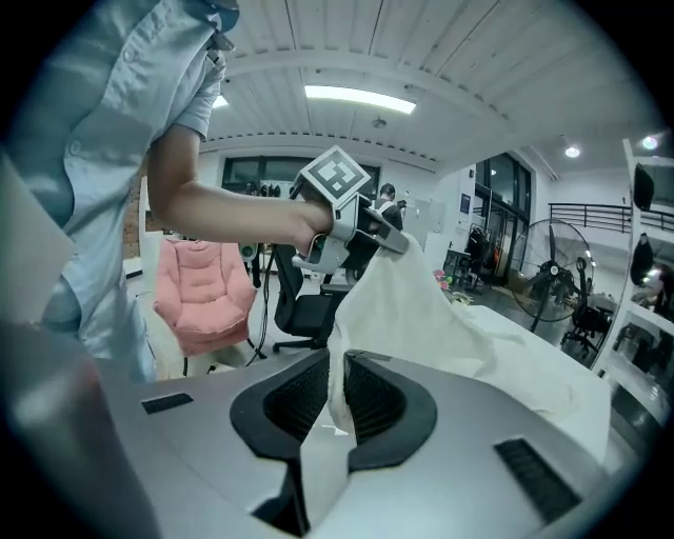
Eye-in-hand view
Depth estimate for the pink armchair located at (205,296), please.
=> about 0.984 m
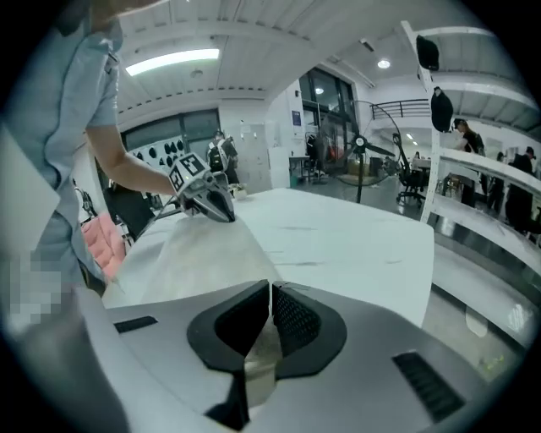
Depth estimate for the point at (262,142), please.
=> about 2.630 m
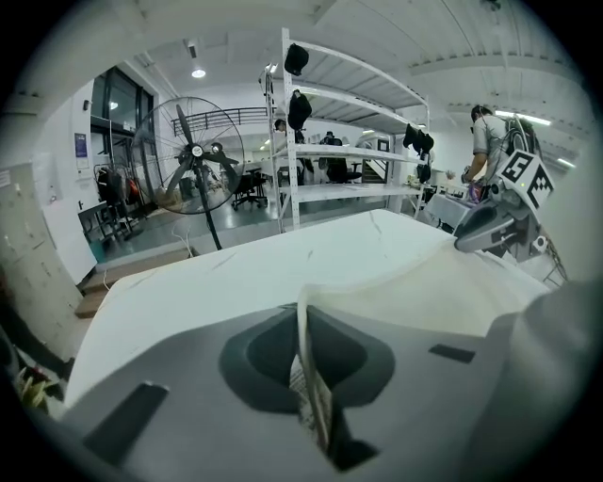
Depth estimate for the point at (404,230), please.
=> about 0.281 m
